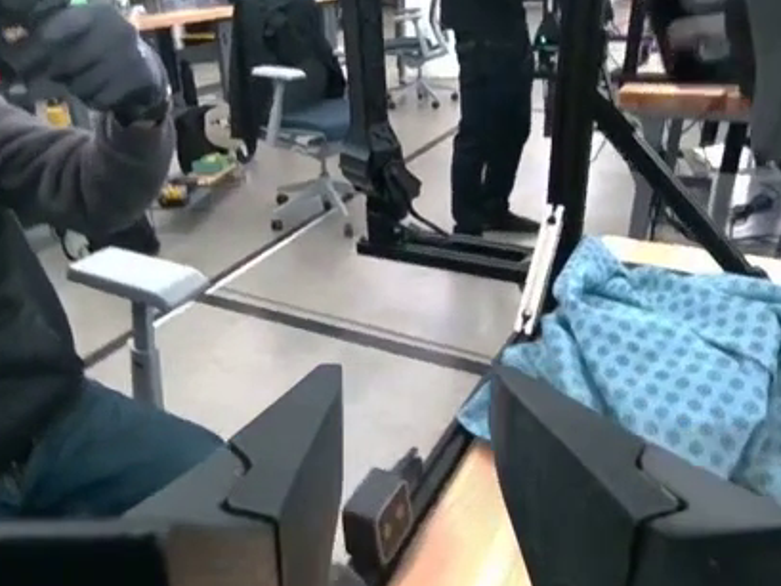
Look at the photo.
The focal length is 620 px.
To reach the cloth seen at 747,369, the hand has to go right.
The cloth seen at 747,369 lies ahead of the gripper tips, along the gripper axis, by 12 in.
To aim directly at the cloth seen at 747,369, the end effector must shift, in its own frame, down.
